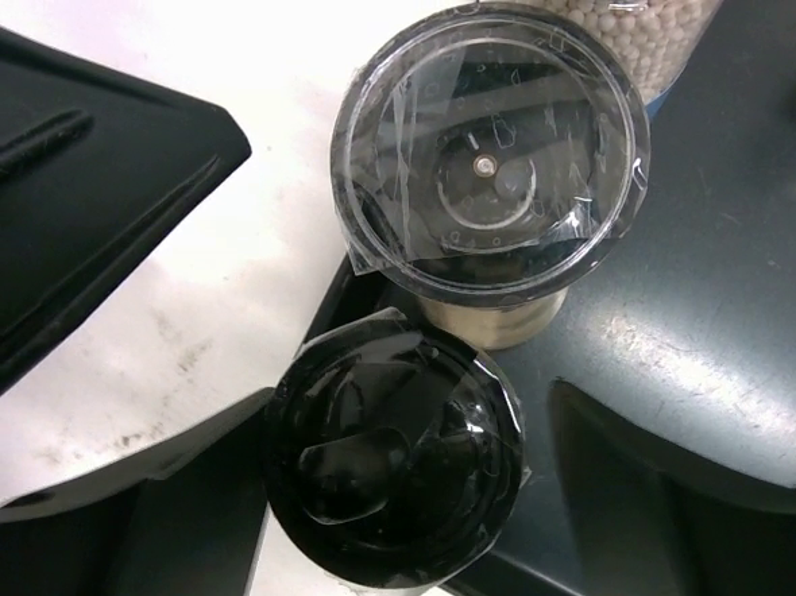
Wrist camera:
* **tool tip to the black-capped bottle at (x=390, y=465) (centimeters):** 3.3
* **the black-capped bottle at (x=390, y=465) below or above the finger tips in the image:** below
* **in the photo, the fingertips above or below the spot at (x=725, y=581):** above
